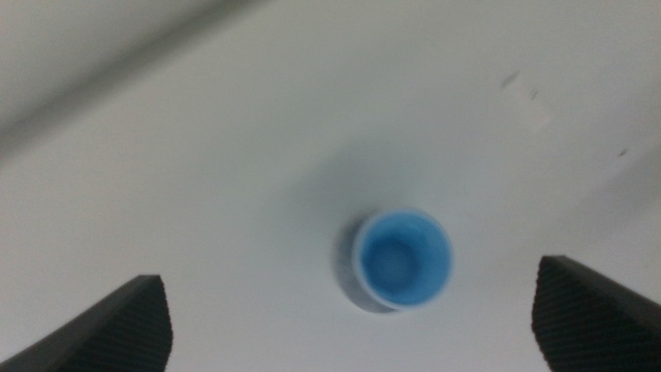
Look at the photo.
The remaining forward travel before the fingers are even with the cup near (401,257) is 24.8 cm.
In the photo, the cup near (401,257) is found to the right of the gripper.
